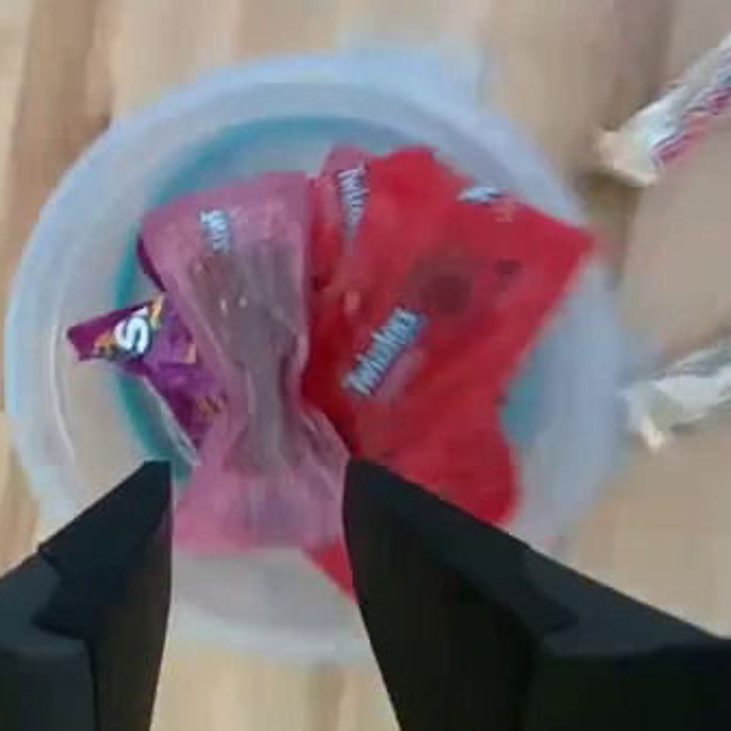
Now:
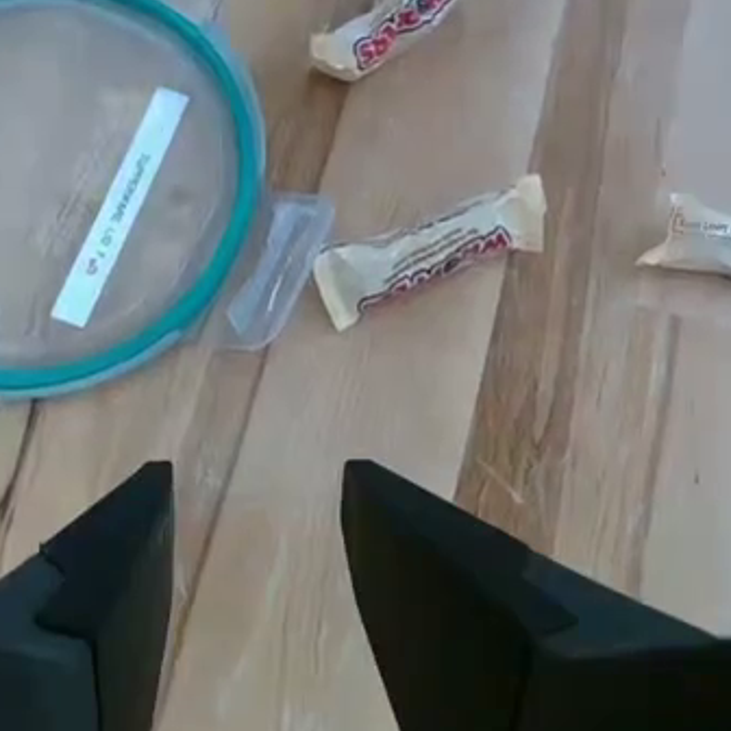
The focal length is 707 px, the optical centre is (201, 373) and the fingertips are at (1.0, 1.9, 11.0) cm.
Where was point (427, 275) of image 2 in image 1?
out of view
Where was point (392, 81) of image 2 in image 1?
[692, 171]
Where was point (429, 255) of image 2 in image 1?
out of view
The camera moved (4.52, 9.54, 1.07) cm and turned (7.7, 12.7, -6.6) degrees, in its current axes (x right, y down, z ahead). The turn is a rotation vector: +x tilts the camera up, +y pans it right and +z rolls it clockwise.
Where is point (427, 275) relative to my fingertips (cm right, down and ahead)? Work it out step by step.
Same point in image 1: out of view, so can't triangulate
Depth ≈ 25.2 cm
Right of the camera = (x - centre x) · depth / focal length = (427 - 201) · 25.2 / 707 = 8.1 cm
Down from the camera = (y - centre y) · depth / focal length = (275 - 373) · 25.2 / 707 = -3.5 cm
From the fingertips = (right, down, depth) - fingertips = (8.1, -3.5, 25.2) - (1.0, 1.9, 11.0) = (7.1, -5.4, 14.2) cm
Would closing now pinch that exact spot? no
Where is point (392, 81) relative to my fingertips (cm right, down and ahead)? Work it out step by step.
Same point in image 1: (692, 171)
Lens distortion: small
Without the rotation = (692, 171) rotated by (-7.7, -12.7, 6.6) degrees = (492, 329)
Shift in y = 329 - 81 = 248 px
Pixels from centre = 329 - 373 = -44 px
Depth = (focal length · move down - pixels from centre · move ahead) / shift = (707 · 9.54 - (-44) · 1.07) / 248 = (6744.78 - (-47.08)) / 248 = 6791.86 / 248 = 27.4 cm
Right of the camera = (x - centre x) · depth / focal length = (392 - 201) · 27.4 / 707 = 7.4 cm
Down from the camera = (y - centre y) · depth / focal length = (81 - 373) · 27.4 / 707 = -11.3 cm
From the fingertips = (right, down, depth) - fingertips = (7.4, -11.3, 27.4) - (1.0, 1.9, 11.0) = (6.4, -13.2, 16.4) cm
Would closing now pinch that exact spot? no
